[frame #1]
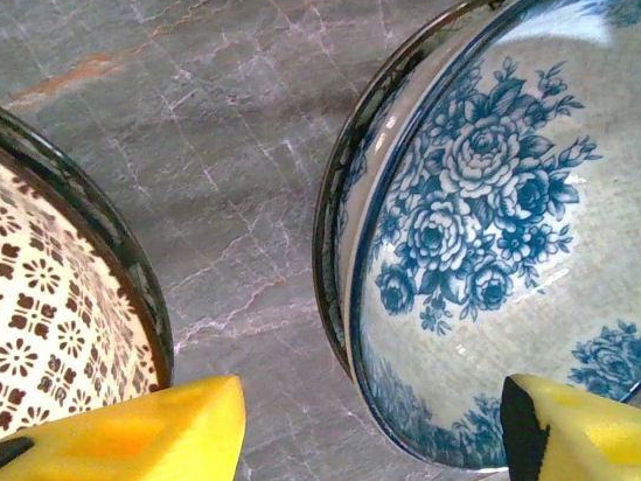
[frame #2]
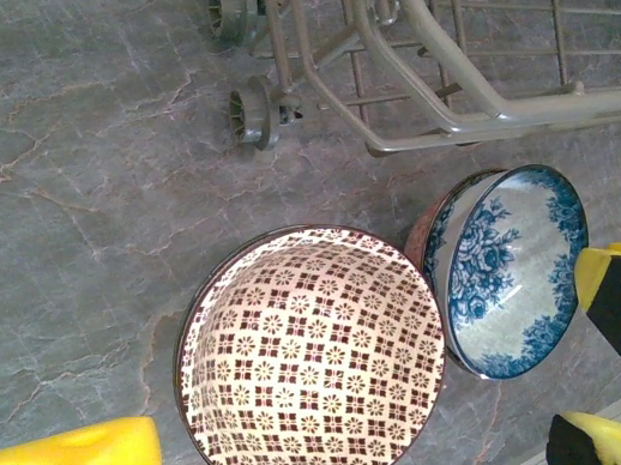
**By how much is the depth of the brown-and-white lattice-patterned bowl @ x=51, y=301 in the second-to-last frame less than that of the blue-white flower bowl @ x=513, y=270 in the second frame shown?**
178 mm

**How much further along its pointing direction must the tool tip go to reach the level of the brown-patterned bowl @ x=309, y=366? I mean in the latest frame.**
around 128 mm

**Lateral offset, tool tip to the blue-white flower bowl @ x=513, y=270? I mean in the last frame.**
right by 101 mm

